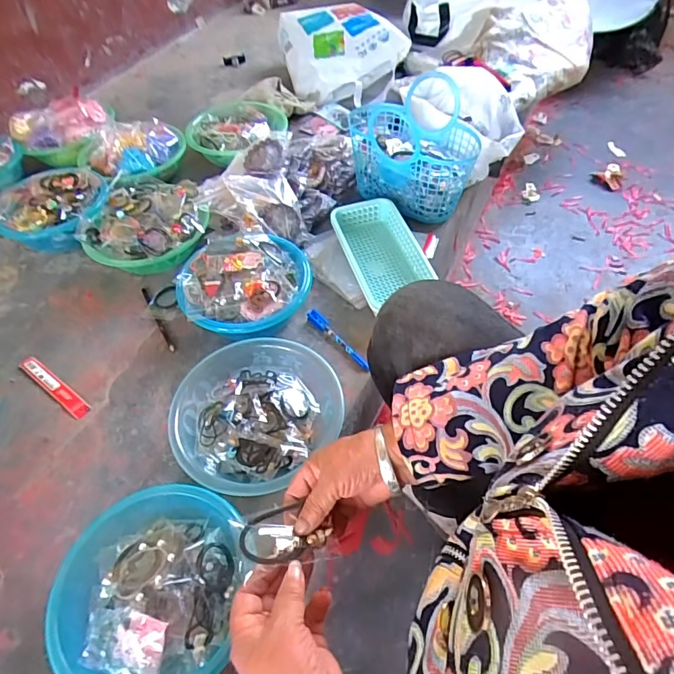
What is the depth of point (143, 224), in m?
0.903
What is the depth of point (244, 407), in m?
0.665
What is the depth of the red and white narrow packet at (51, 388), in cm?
78.7
